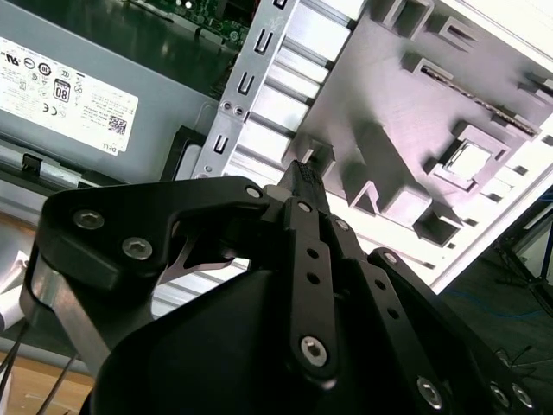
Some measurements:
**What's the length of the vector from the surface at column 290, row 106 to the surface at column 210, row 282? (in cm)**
Roughly 25.9 centimetres

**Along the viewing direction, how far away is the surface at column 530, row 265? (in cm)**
Roughly 132.7 centimetres

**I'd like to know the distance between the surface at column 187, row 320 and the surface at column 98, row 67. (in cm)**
Roughly 17.7 centimetres

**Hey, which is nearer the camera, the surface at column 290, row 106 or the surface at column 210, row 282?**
The surface at column 290, row 106

